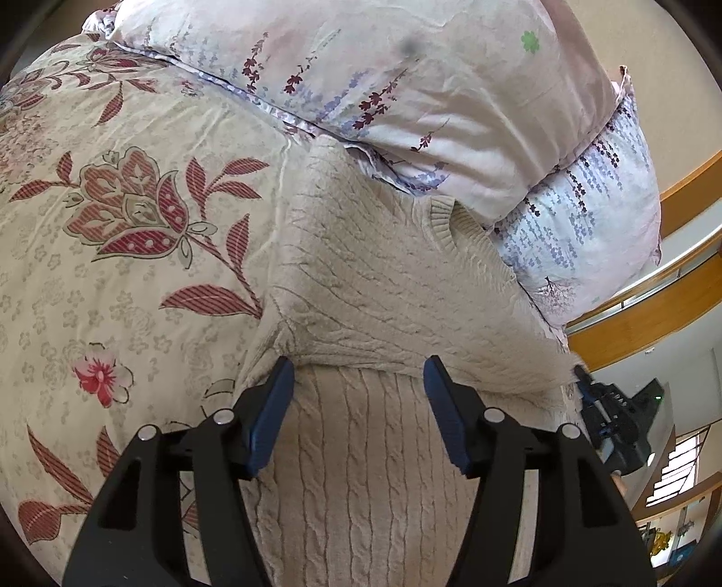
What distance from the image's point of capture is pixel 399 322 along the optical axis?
0.611ft

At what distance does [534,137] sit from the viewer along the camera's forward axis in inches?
8.37

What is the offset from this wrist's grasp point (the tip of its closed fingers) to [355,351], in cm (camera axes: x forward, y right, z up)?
(2.1, -0.2, 0.4)

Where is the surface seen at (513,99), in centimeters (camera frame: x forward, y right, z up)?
(17.2, 13.7, 17.4)

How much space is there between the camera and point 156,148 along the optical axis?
0.118 m

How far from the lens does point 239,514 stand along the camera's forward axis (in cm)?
4.2

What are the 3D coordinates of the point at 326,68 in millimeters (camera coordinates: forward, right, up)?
(152, -25, 167)

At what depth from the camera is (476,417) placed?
0.251ft

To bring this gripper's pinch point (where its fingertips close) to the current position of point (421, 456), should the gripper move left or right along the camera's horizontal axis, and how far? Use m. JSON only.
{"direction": "right", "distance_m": 0.039}

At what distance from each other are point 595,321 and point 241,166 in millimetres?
2008

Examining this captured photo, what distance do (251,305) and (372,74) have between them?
18.2 centimetres

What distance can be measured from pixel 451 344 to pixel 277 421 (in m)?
0.165

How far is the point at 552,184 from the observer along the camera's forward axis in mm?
303

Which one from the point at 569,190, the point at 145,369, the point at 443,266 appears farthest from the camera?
the point at 569,190

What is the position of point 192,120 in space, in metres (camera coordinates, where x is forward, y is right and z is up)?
(0.141, -0.119, 0.124)

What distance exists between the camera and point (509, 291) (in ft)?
1.186

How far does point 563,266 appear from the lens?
1.217 ft

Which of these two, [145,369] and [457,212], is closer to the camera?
[145,369]

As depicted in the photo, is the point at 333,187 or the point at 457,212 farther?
the point at 457,212

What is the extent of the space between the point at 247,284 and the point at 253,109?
166mm

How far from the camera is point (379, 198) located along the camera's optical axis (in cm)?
22.7

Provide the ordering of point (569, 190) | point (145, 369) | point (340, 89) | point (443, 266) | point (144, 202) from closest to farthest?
1. point (145, 369)
2. point (144, 202)
3. point (340, 89)
4. point (443, 266)
5. point (569, 190)

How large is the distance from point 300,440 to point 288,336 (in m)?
0.048

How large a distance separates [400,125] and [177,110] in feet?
0.585

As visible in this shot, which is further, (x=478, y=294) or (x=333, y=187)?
(x=478, y=294)

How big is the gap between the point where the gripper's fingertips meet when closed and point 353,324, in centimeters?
3.3

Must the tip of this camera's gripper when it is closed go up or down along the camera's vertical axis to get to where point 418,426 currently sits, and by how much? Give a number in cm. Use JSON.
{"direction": "down", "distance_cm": 4.7}
